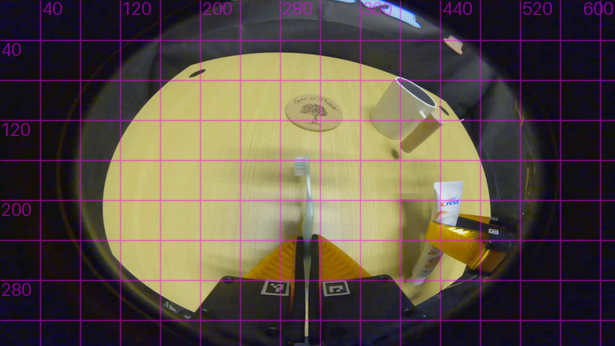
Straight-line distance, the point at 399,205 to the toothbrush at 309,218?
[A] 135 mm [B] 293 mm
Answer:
A
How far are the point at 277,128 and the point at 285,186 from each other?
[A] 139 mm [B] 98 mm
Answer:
B
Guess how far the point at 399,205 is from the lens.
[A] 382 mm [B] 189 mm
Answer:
B
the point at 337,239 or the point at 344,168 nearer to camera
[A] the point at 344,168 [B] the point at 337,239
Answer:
B
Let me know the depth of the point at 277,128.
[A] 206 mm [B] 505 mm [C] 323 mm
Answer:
A
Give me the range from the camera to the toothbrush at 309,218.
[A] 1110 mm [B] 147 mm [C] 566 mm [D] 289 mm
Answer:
B
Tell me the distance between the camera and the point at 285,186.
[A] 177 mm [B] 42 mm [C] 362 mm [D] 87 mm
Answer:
A
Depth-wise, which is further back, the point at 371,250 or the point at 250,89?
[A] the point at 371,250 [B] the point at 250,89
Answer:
B
